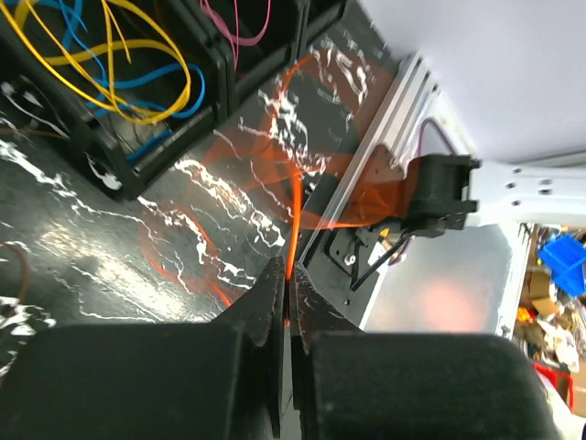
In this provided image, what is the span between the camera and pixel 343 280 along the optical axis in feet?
1.506

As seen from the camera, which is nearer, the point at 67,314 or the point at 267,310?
the point at 267,310

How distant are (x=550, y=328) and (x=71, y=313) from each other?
2.995 metres

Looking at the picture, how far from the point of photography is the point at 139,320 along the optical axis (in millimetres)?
306

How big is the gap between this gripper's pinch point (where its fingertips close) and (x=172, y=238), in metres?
0.211

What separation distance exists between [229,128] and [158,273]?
0.163 metres

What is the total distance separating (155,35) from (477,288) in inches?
27.16

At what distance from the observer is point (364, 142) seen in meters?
0.515

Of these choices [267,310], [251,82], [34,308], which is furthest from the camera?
[251,82]

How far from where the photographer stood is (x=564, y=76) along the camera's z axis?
1.785 feet

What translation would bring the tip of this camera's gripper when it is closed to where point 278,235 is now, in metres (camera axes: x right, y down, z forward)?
(-0.016, -0.006, 0.257)

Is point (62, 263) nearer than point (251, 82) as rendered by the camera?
Yes

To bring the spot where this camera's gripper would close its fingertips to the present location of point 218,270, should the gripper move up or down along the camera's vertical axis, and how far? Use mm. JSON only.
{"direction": "down", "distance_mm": 28}

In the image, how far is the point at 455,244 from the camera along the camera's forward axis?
25.92 inches

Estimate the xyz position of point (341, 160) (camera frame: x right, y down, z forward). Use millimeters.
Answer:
(63, -84, 480)

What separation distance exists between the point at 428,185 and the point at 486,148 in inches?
16.53

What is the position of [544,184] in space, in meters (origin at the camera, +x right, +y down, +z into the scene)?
(0.247, -0.038, 0.349)

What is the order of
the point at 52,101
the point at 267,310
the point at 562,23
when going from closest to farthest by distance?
the point at 267,310, the point at 52,101, the point at 562,23

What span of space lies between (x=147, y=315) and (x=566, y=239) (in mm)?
2958

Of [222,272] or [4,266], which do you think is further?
[222,272]

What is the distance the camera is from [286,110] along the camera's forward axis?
42.5 cm

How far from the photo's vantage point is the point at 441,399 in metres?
0.033

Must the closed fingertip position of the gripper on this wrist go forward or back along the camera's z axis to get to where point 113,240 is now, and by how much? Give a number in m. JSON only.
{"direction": "forward", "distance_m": 0.148}

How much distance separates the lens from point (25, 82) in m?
0.265

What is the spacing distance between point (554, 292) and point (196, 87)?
9.826 ft

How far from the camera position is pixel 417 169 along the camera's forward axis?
1.304 feet

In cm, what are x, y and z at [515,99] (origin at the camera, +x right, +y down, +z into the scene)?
(38.1, -21.3, 60.7)
